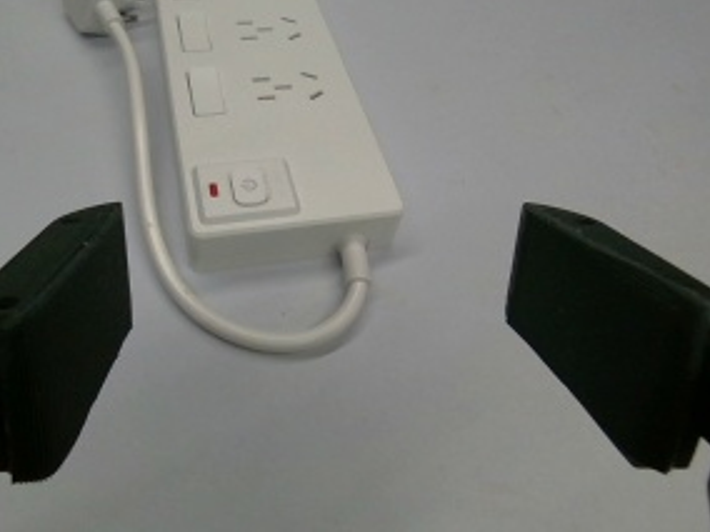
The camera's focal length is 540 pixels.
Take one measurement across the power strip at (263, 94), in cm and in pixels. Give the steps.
Actual size ≈ 8.3 cm
Endpoints: (173, 107), (351, 83)
Size in pixels = √((351 − 173)² + (107 − 83)²) = 180 px
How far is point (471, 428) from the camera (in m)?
0.192
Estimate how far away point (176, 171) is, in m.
0.244
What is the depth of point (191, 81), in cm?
24.6
